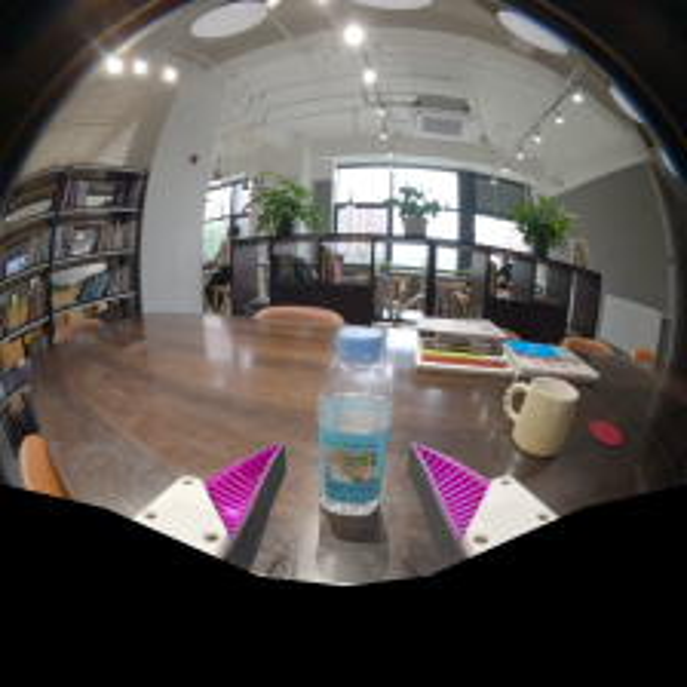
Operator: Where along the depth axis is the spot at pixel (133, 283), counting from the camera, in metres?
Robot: Around 2.01 m
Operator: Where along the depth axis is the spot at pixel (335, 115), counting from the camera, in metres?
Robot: Around 3.85 m
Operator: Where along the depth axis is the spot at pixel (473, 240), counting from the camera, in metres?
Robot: Around 5.34 m
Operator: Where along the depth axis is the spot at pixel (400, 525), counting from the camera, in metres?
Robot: Around 0.20 m
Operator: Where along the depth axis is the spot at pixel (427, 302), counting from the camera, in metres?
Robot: Around 1.63 m
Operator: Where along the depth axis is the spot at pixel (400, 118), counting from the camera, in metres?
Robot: Around 3.46 m
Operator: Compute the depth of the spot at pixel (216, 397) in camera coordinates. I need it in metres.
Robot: Around 0.43 m
